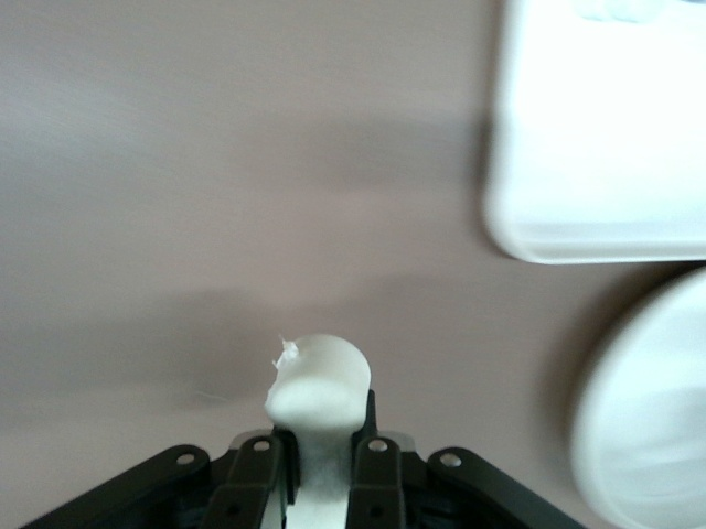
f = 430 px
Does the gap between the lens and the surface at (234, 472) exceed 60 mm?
Yes.

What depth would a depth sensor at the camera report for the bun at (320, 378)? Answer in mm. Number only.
126

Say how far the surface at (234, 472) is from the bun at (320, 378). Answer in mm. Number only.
34

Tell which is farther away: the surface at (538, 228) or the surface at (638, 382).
surface at (638, 382)

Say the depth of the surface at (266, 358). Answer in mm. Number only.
230

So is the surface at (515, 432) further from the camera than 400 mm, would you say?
No.

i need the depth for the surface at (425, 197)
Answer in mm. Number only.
222

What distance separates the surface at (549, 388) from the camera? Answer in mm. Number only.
273

